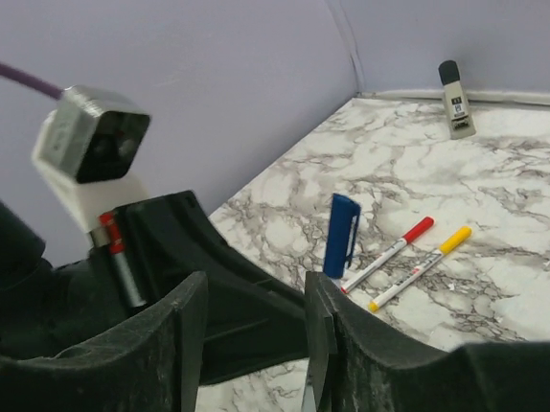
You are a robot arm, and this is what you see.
Prompt: Please check if the blue cap located at (345, 210)'s width goes beyond 0.9in. Return JSON.
Response: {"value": false}

Prompt: What size is the blue cap located at (345, 210) along its longest edge (inches)? Return JSON.
Response: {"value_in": 1.5}

Prompt: Tell me the distance from the viewpoint to the blue cap located at (345, 210). Report lengths in inches. Return JSON.
Response: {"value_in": 6.9}

Prompt: Compute the depth of the white pen located at (462, 234) in camera coordinates. Report lengths in inches. Return JSON.
Response: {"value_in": 16.0}

Prompt: Give an estimate of the distance between the blue cap located at (345, 210) and the white pen located at (462, 234). Report lengths in inches. Return JSON.
Response: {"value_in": 11.3}

